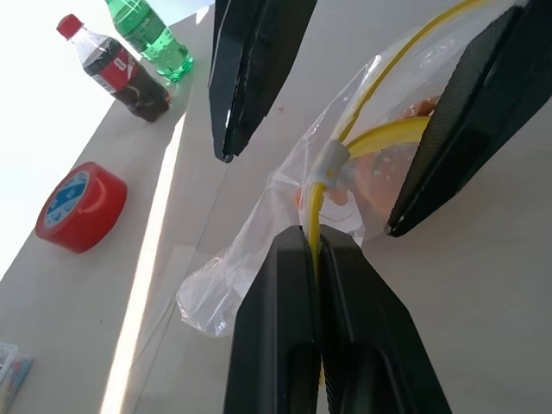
Looking at this photo, what's the depth of pixel 101,84?
It's 18.3 inches away.

Find the depth of pixel 393,316.
Maybe 2.5 inches.

When you look at this photo, can you tell me which of the two, pixel 548,53 or pixel 141,245, is positioned farther away from the camera that took it?
Looks like pixel 141,245.

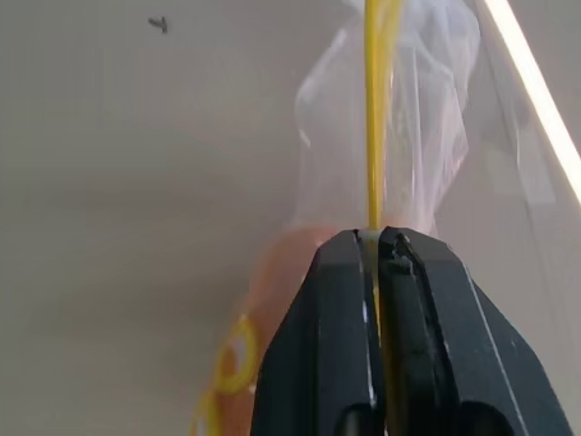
Looking at this photo, what's the depth of pixel 566,163?
It's 13.3 inches away.

Find the depth of pixel 506,156.
Maybe 12.0 inches.

When you look at this photo, can you tell me which of the two, pixel 493,88 or pixel 360,292, is positioned farther away from the camera that took it?
Looks like pixel 493,88.

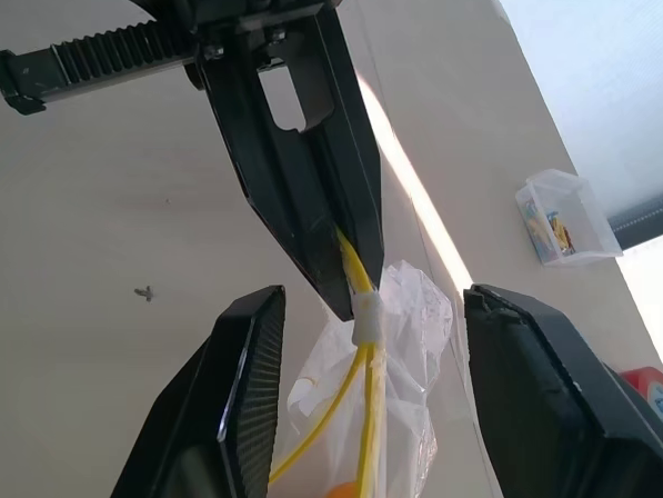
Looking at this photo, what's the depth of pixel 644,105?
It's 31.9 inches away.

Find the depth of pixel 334,60.
Maybe 4.5 inches.

When you look at this photo, can you tell me which of the two, pixel 278,31 or pixel 422,235, is positioned farther away from the camera that took it?
Looks like pixel 422,235.

